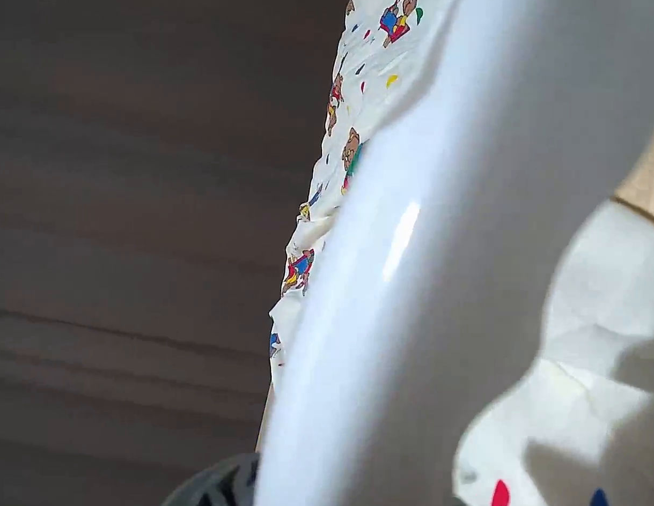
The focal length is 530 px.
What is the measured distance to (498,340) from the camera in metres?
0.067

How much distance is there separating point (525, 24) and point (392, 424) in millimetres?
52

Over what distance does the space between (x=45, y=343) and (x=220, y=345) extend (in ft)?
1.256

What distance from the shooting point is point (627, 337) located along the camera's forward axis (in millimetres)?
101

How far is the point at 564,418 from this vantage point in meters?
0.115

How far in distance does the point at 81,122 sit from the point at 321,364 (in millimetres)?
1108

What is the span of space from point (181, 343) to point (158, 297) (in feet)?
0.384

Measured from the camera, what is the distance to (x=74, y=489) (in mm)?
1176

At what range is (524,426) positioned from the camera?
0.424ft

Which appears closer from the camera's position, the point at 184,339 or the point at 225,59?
the point at 225,59

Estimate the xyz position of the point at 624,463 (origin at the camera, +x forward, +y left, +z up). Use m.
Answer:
(0.096, -0.060, -0.041)

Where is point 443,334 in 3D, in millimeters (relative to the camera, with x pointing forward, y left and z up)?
(66, -15, -10)

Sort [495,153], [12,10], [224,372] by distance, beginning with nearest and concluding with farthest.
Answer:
[495,153] < [12,10] < [224,372]

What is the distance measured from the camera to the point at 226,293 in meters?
1.147

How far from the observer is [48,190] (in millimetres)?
1042

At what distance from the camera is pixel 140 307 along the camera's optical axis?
3.683 feet

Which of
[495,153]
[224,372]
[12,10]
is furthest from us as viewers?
[224,372]

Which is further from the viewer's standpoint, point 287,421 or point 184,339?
point 184,339

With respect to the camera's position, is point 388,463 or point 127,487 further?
point 127,487

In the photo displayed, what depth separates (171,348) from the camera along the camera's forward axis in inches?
45.14

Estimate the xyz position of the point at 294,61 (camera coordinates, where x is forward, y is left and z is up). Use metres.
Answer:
(1.063, 0.064, 0.387)

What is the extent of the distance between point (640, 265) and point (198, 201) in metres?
1.055
